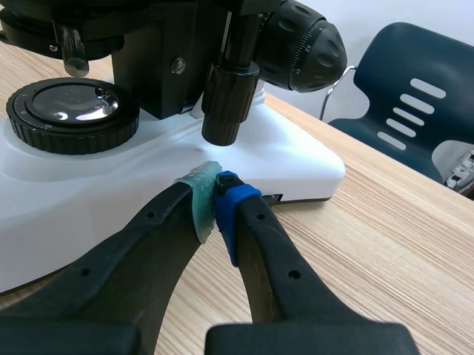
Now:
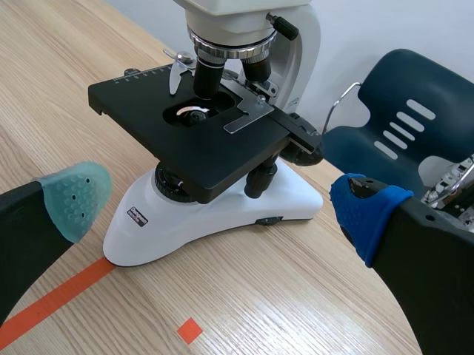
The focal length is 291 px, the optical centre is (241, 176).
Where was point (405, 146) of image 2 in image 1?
[413, 134]
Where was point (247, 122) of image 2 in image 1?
out of view
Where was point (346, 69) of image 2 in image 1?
hidden
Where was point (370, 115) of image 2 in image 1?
[370, 103]
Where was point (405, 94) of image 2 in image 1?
[407, 73]
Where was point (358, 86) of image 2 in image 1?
[353, 69]
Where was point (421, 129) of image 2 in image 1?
[431, 110]
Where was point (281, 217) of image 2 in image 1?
[280, 196]
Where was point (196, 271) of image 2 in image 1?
hidden
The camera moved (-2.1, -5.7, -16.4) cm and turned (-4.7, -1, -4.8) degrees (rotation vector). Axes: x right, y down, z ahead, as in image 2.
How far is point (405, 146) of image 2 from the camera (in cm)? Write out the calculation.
Match in image 1: (413, 134)
Lens distortion: small
Without the rotation = (413, 134) rotated by (4.7, 1, 4.8) degrees = (426, 124)
Disparity in y = 124 - 146 = -22 px
Pixels from centre = 124 - 176 = -52 px
Depth = (focal length * move down - pixels from centre * move ahead) / disparity = (291 * (-5.7) - (-52) * (-16.4)) / (-22) = (-1658.7 - 852.8) / (-22) = -2511.5 / (-22) = 114.2 cm
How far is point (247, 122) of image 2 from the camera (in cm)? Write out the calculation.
Match in image 1: out of view, so can't triangulate
Depth by eye ≈ 25.7 cm
